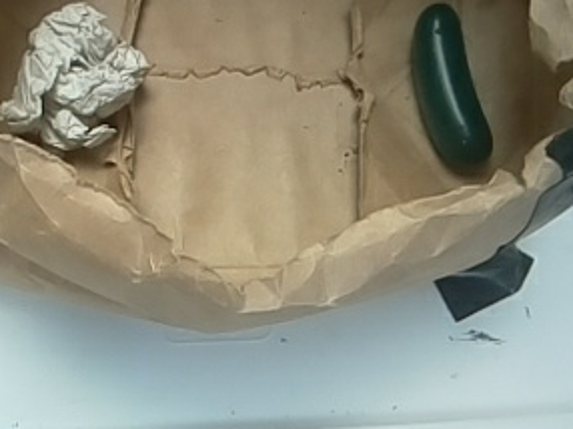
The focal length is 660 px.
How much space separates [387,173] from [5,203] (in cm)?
18.9

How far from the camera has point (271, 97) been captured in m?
0.315

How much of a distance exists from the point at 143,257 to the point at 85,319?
0.398 feet

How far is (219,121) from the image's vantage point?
1.004ft

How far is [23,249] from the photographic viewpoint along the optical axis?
17.0 cm

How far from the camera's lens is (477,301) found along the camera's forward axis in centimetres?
30.2

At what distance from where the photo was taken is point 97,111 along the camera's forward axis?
26.0 centimetres

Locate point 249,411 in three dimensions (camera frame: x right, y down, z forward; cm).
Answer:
(-1.3, 8.2, 27.5)

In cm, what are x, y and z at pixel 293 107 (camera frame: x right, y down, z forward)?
(0.3, -4.8, 31.5)

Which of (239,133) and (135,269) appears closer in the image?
(135,269)

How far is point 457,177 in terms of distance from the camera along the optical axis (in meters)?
0.317

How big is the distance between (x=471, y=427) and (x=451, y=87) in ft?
0.477

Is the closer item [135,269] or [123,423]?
[135,269]

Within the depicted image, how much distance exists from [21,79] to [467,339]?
0.718 feet

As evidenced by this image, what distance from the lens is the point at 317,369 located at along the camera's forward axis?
28.7 centimetres

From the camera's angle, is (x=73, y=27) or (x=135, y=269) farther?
(x=73, y=27)

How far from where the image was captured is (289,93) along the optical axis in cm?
31.7
